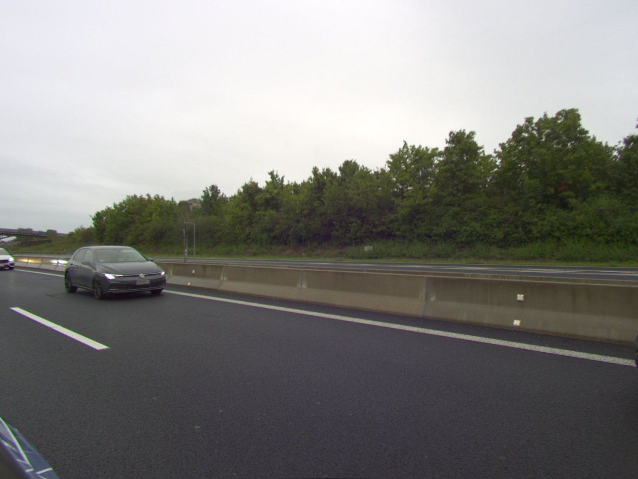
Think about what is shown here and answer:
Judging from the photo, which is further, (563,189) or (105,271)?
(563,189)

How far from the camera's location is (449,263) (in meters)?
30.6

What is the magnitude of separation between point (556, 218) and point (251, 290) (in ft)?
93.3

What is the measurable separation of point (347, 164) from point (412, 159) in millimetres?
9759

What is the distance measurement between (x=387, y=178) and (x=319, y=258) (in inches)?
430

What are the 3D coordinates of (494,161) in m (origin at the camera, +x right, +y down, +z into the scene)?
(16.50, -7.14, 36.99)

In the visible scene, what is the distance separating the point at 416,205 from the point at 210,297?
2940 cm

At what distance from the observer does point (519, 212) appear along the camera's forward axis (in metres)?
32.2

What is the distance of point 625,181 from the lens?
101ft

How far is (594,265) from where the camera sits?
2491 cm

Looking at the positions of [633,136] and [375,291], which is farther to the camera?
[633,136]

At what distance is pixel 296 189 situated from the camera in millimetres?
60131

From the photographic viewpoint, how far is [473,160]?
1547 inches

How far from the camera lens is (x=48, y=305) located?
33.7 feet

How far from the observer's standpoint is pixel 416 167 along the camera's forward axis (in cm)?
3896

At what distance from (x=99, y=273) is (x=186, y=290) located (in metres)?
2.73

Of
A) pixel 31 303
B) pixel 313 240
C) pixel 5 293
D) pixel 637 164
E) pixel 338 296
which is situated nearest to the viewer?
pixel 338 296

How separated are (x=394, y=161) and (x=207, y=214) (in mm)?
26213

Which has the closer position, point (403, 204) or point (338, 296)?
point (338, 296)

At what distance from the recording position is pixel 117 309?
11.4m

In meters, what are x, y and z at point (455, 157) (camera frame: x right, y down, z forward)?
(12.88, -7.50, 37.14)

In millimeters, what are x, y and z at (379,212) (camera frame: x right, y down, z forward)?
(6458, -2796, 41910)

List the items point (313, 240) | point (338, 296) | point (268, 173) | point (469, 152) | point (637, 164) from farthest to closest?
point (268, 173) → point (313, 240) → point (469, 152) → point (637, 164) → point (338, 296)
